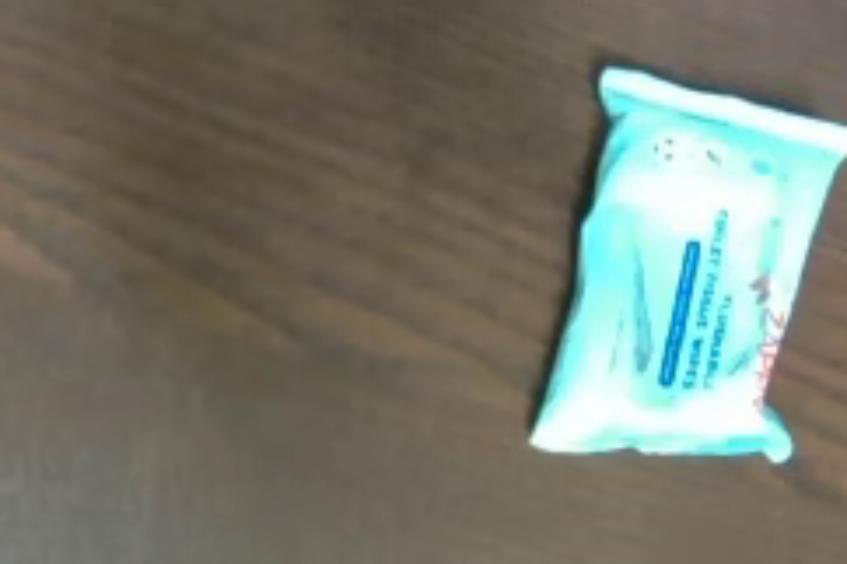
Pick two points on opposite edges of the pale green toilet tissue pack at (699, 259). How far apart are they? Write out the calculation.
Actual size ≈ 12.0 cm
Opposite edges: (662, 454), (730, 100)
Apparent size = √((730 - 662)² + (454 - 100)²) = 360 px
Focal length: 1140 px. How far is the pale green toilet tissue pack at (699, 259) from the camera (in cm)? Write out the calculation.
Depth = focal length · actual size / apparent size = 1140 · 12.0 / 360 = 38.0 cm
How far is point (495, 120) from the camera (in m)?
0.386
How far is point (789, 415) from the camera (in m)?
0.402
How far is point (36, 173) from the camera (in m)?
0.351
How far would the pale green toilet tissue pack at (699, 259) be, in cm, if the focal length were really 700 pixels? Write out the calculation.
Depth = focal length · actual size / apparent size = 700 · 12.0 / 360 = 23.3 cm
